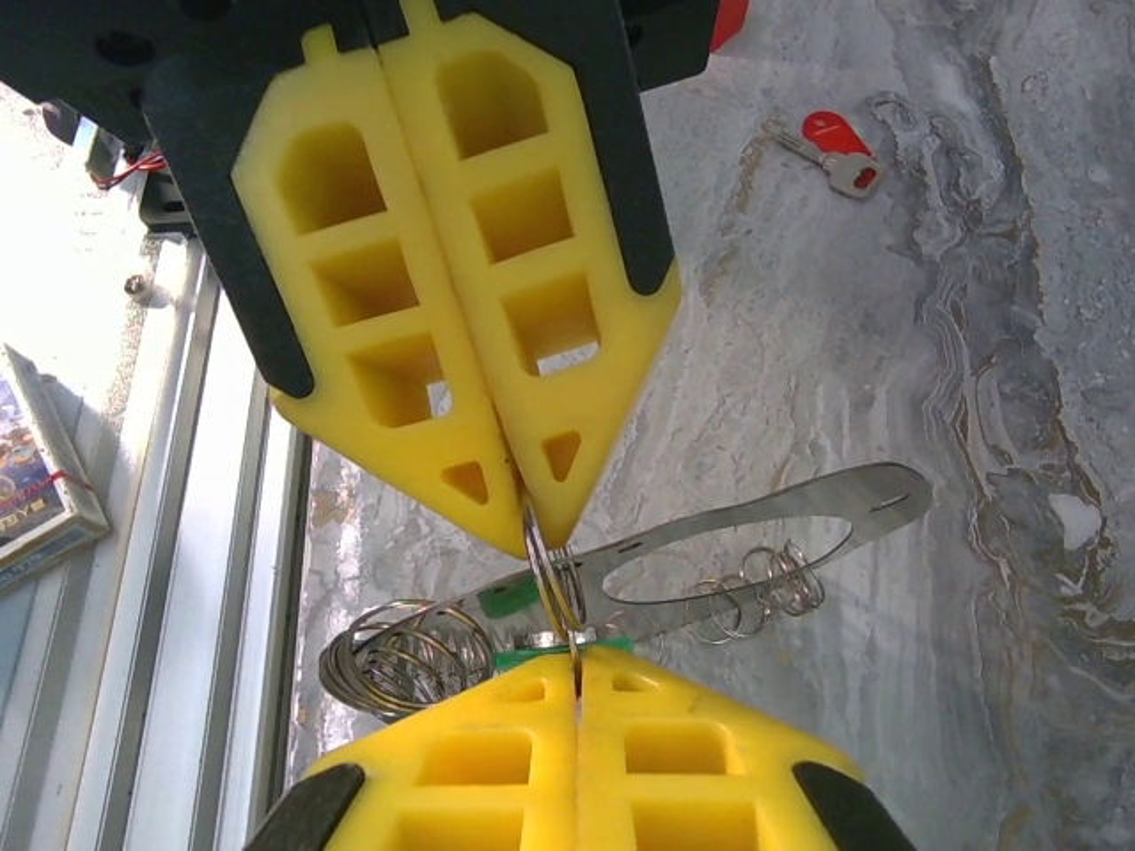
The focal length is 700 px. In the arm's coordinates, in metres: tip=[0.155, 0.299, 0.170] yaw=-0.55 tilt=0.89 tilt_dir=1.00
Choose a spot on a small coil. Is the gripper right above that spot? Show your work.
Small coil: pixel (793, 593)
Where the gripper would land: (566, 731)
Offset right in the picture: about 0.082 m
Offset up in the picture: about 0.044 m
Picture right, in the arm's axes = (cos(yaw), sin(yaw)) = (cos(-0.55), sin(-0.55)) = (0.853, -0.523)
Picture up, in the arm's axes = (-sin(yaw), cos(yaw)) = (0.523, 0.853)
Move = offset right * picture right + offset up * picture up = 0.082 * (0.853, -0.523) + 0.044 * (0.523, 0.853) = (0.093, -0.005) m
New position = tip + move = (0.155, 0.299) + (0.093, -0.005) = (0.248, 0.294) m
Length of the move = sqrt(0.093^2 + (-0.005)^2) = 0.093 m
Lined up (within 0.02 m)? 0.093 >= 0.02, so no
